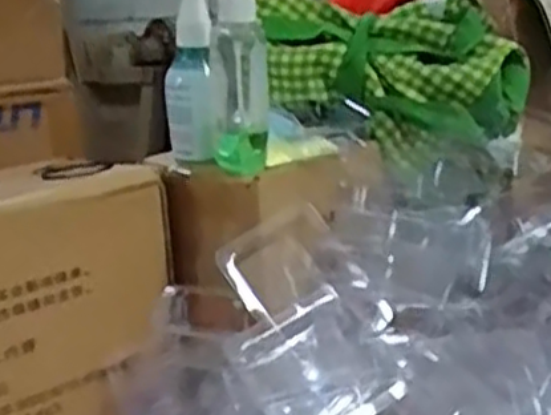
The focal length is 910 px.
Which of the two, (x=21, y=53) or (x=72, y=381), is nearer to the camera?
(x=72, y=381)

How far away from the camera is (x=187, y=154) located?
0.62 meters

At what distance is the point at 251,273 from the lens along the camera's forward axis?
583 millimetres

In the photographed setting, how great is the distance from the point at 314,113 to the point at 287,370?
0.773ft

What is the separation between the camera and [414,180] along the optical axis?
667 millimetres

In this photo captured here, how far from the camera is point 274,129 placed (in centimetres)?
58.7

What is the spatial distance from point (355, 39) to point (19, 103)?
0.911 feet

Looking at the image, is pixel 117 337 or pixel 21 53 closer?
pixel 117 337

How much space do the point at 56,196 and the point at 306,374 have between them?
0.18 meters

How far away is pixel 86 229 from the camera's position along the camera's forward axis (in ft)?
1.79

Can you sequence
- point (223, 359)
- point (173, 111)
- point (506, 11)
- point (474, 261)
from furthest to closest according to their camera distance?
point (506, 11), point (173, 111), point (474, 261), point (223, 359)

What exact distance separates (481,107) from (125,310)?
11.05 inches

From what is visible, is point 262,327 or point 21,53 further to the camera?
point 21,53

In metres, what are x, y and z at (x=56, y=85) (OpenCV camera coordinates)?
(-0.182, -0.101, 0.752)

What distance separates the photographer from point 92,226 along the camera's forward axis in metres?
0.55

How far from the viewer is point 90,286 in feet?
1.83

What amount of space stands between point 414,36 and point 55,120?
0.31 m

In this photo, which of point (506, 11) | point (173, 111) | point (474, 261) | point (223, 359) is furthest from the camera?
point (506, 11)

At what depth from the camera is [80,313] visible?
55.2cm

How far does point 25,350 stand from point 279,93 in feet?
0.86

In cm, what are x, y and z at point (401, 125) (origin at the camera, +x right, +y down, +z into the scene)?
(9.0, -5.8, 66.1)

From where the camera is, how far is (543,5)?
2.386 ft

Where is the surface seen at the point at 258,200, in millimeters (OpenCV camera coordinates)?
(-11, -4, 563)
